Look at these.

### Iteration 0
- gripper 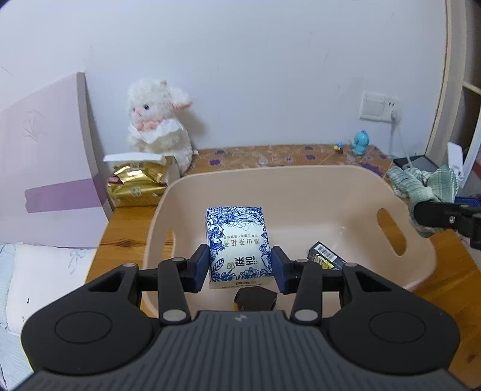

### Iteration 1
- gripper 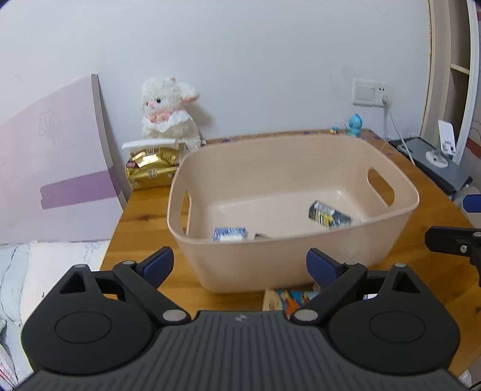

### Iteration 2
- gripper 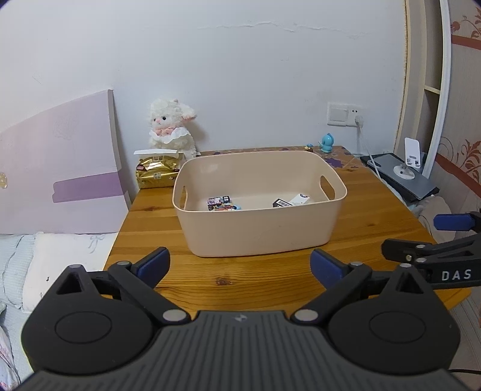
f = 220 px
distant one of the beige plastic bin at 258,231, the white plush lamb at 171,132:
the white plush lamb
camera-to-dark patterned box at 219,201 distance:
500 millimeters
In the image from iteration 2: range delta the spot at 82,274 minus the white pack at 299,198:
-437 millimeters
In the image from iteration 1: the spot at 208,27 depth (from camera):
472 millimeters
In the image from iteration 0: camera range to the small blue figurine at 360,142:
561 millimeters
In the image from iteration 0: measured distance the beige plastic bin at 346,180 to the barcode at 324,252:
112 millimeters
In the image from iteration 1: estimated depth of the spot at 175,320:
58 millimeters
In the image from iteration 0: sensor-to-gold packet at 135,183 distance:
406 millimeters
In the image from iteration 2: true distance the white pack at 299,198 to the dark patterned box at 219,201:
186 millimeters
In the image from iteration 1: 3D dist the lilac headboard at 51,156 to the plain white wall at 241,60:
668 millimeters
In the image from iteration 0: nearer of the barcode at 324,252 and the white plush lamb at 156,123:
the barcode
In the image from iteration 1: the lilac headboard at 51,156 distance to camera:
532 millimeters
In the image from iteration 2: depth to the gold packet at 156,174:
591 millimeters
